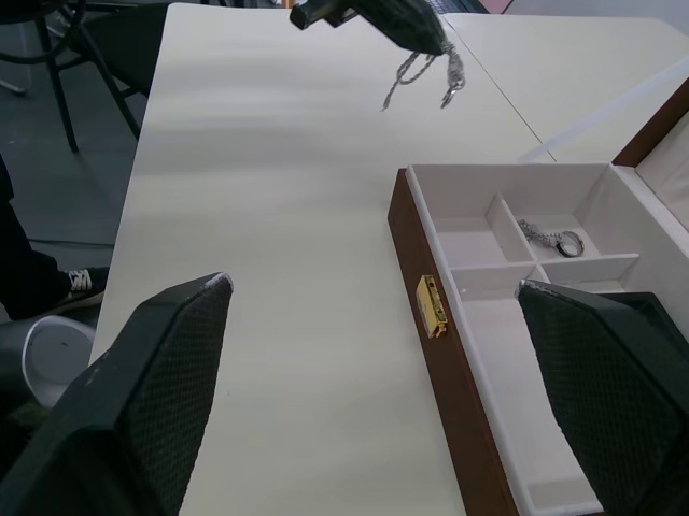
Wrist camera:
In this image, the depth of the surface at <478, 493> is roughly 201mm.
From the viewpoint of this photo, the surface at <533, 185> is 336mm away.
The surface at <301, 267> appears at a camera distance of 306mm.
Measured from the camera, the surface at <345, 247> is 322mm away.
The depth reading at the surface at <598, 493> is 74mm.
